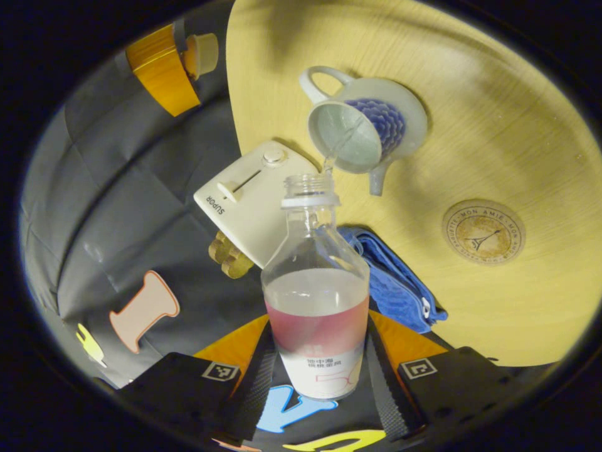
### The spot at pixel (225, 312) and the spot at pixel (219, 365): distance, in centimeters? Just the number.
37.6

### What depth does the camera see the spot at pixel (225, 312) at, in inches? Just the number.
15.2

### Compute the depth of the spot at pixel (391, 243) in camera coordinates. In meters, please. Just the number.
0.338

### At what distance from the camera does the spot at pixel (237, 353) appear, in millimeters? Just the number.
81

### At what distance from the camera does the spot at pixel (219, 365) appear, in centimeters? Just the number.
6.5

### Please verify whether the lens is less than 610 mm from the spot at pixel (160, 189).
yep

